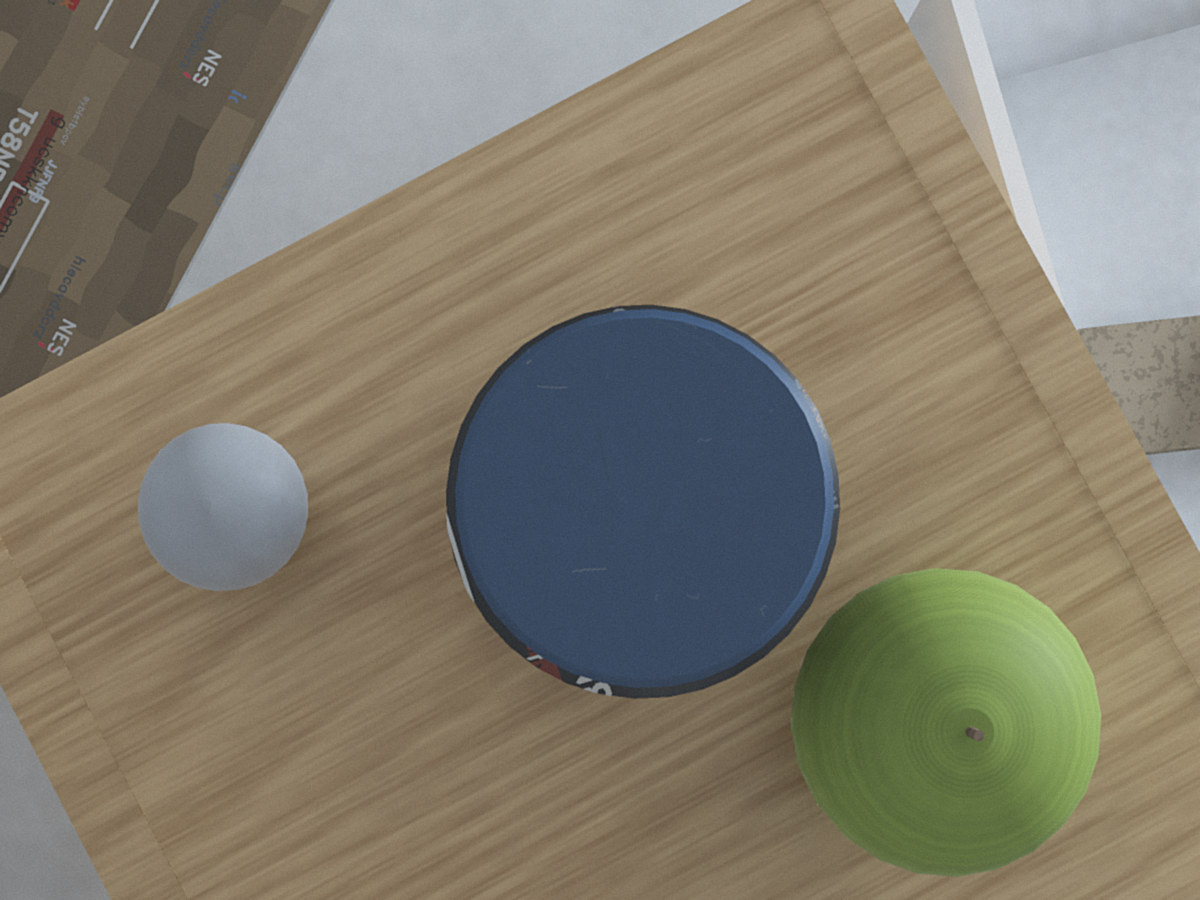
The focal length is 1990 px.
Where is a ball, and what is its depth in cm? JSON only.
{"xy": [222, 507], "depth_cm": 48.7}
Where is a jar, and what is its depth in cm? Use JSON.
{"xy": [642, 501], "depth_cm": 41.4}
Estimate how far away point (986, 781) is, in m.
0.458
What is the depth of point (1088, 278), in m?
0.941
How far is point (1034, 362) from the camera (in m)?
0.531
